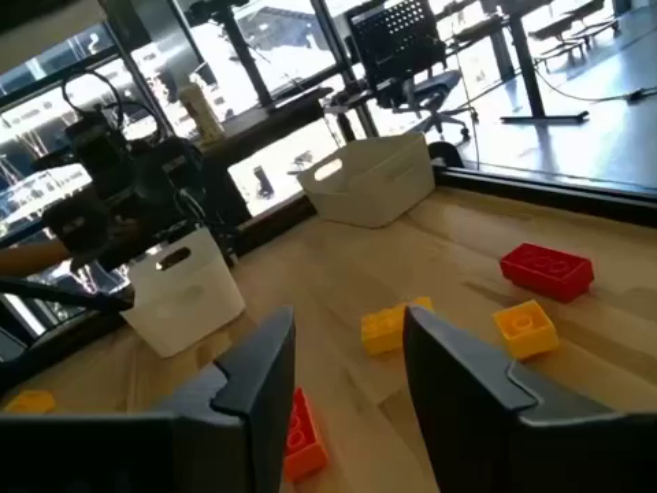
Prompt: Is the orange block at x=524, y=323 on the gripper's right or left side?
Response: Right for the orange block at x=524, y=323.

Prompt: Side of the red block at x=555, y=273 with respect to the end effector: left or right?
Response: Right, as far as I can tell.

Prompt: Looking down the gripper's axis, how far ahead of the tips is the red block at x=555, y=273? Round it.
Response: Close to 0.22 m.

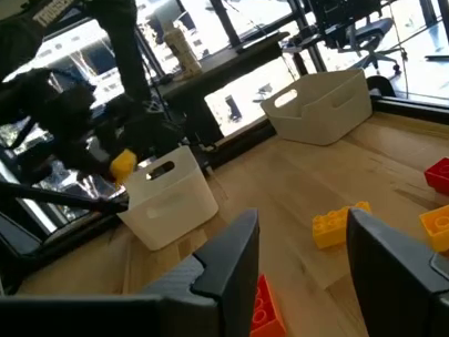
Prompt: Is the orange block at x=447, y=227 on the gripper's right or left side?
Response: Right for the orange block at x=447, y=227.

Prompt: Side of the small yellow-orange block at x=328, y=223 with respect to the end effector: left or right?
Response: Right, as far as I can tell.

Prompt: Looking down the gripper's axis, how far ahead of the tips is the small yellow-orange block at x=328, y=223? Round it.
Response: Close to 0.24 m.

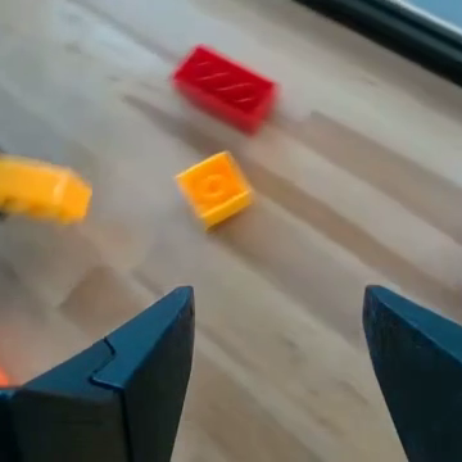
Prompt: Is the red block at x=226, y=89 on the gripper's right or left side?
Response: Left for the red block at x=226, y=89.

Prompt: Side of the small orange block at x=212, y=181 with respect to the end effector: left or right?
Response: Left, as far as I can tell.

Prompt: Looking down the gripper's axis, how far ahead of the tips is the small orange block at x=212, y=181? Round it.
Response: Close to 0.15 m.

